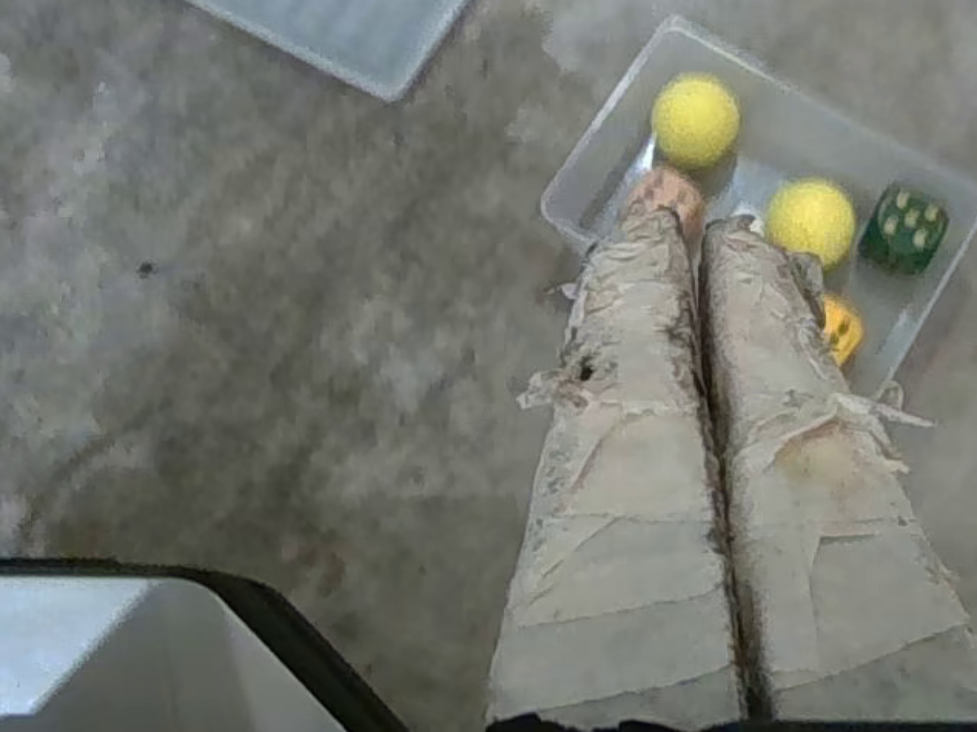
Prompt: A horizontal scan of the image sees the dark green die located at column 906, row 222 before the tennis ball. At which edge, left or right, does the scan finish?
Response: left

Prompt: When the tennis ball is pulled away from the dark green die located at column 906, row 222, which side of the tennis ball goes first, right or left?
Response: left

